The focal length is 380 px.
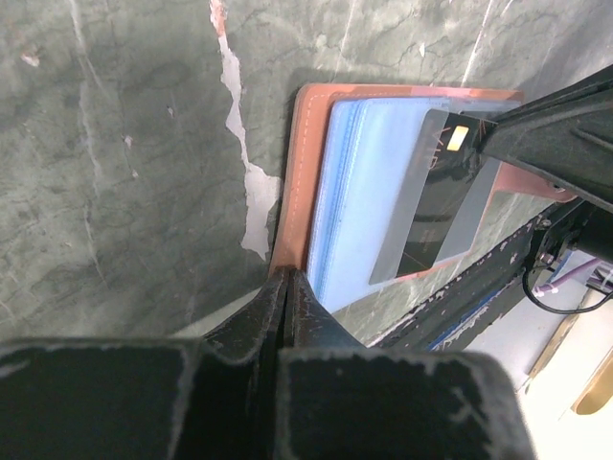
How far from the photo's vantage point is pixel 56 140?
0.09 meters

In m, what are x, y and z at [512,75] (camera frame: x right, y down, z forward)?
(0.110, -0.083, 0.197)

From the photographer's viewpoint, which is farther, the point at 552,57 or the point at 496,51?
the point at 552,57

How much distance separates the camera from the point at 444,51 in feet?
0.51

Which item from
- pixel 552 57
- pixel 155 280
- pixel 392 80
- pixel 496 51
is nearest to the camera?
pixel 155 280

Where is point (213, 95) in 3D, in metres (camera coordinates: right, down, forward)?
(-0.026, -0.038, 0.105)

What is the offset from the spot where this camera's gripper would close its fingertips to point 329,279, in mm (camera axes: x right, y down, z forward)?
(9, 1, 7)

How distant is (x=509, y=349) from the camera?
1.686 ft

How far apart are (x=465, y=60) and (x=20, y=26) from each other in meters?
0.16

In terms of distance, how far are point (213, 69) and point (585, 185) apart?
172mm

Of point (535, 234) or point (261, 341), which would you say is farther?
point (535, 234)

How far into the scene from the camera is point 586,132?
6.28 inches

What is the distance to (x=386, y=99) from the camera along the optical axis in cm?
12.8

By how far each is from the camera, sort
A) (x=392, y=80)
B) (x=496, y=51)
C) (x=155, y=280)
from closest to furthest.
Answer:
(x=155, y=280)
(x=392, y=80)
(x=496, y=51)

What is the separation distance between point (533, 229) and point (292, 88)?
0.30 metres

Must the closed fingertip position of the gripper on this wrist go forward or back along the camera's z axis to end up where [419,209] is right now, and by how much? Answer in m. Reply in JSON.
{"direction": "forward", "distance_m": 0.027}

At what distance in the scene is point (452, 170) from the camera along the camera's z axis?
177 millimetres

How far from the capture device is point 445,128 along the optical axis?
15.9cm

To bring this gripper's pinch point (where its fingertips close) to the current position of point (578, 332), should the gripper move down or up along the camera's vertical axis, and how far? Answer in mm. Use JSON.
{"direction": "down", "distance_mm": 181}

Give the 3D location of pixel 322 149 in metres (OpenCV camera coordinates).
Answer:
(0.006, -0.028, 0.127)

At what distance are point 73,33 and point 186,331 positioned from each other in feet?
0.32

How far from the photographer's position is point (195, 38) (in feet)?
0.31

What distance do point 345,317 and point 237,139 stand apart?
12.2cm

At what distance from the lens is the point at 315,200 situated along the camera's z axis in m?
0.14

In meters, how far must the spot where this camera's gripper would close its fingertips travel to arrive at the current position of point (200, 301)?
0.04

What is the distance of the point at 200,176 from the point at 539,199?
0.992ft

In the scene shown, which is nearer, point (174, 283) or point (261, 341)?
point (261, 341)
